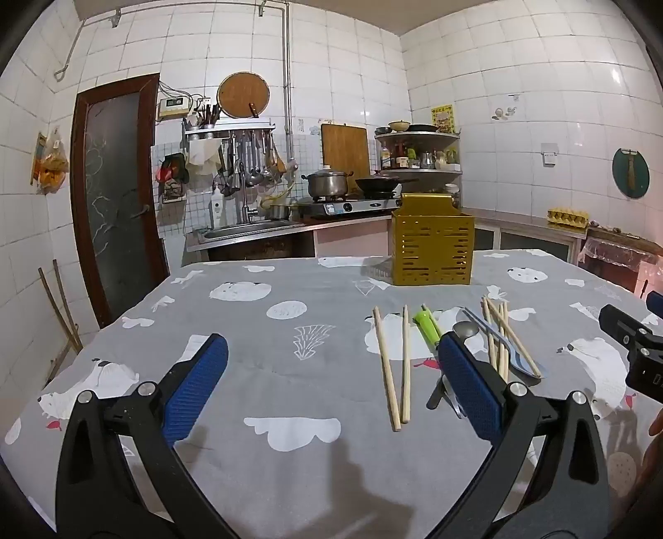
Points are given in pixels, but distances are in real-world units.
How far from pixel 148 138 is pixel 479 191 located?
2489 mm

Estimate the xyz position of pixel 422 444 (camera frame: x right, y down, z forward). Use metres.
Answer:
(0.069, 0.136, 0.150)

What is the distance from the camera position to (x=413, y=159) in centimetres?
199.5

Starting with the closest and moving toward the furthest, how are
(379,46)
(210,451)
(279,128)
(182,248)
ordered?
(210,451), (182,248), (279,128), (379,46)

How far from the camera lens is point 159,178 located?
48.93 inches

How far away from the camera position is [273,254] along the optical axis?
4.150 ft

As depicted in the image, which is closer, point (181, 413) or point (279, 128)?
point (181, 413)

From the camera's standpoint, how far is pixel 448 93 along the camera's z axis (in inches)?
69.65

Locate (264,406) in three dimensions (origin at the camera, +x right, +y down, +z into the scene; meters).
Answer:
(-0.060, 0.127, 0.200)

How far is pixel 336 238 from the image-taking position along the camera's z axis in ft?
4.556

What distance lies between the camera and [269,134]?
152.2 cm

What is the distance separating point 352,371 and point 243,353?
12.8cm

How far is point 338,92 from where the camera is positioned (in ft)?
5.765

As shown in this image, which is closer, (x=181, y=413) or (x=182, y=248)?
(x=181, y=413)

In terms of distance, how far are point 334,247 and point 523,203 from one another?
1505mm

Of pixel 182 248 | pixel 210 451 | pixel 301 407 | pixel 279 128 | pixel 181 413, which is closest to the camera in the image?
pixel 181 413

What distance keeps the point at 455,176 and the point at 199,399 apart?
2381mm

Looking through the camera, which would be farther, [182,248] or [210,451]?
[182,248]

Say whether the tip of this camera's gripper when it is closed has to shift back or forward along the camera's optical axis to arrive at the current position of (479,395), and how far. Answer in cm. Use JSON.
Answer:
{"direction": "back", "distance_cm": 6.5}

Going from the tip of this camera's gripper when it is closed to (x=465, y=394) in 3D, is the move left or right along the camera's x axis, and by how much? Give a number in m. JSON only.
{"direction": "right", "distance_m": 0.048}

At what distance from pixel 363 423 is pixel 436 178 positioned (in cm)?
232.7

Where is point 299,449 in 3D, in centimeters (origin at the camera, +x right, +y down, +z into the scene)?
(-2.4, 14.0, 15.6)

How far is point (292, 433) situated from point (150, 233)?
5.368 feet

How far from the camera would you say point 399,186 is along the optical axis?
6.469 feet

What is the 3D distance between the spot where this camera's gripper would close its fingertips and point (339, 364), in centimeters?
14.6

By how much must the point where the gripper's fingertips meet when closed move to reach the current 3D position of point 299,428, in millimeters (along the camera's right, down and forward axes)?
(-26, 98, 46)

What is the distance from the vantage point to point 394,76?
200.5 cm
